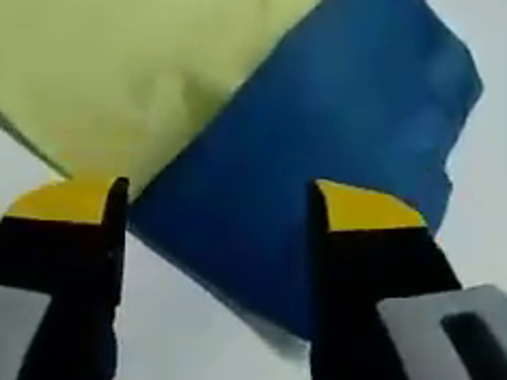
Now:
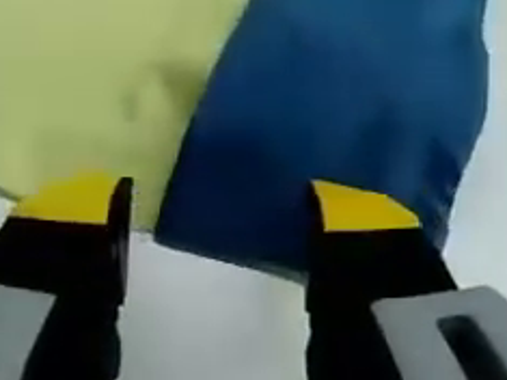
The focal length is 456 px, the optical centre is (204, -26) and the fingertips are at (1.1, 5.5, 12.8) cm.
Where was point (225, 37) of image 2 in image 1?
[245, 75]
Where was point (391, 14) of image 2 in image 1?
[379, 116]
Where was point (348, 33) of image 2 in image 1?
[344, 116]
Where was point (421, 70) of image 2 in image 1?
[390, 178]
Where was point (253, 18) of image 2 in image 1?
[268, 68]
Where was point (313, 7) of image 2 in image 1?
[318, 84]
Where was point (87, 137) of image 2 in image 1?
[91, 105]
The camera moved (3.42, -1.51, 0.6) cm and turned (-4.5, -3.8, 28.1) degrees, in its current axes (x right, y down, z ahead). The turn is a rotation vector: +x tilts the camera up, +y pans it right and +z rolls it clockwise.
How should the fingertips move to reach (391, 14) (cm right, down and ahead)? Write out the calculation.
Match in image 1: (379, 116)
Lens distortion: too large to triangulate
Depth by eye ≈ 19.9 cm
Right of the camera ≈ 8.7 cm
Down from the camera ≈ 1.9 cm
From the fingertips = (right, down, depth) − fingertips = (8.7, 1.9, 19.9) − (1.1, 5.5, 12.8) = (7.6, -3.6, 7.1) cm
Between the fingers? no
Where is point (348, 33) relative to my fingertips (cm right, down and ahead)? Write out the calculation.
Match in image 1: (344, 116)
Lens distortion: too large to triangulate
Depth by eye ≈ 18.0 cm
Right of the camera ≈ 5.9 cm
Down from the camera ≈ 2.4 cm
From the fingertips = (right, down, depth) − fingertips = (5.9, 2.4, 18.0) − (1.1, 5.5, 12.8) = (4.8, -3.1, 5.2) cm
Between the fingers? no
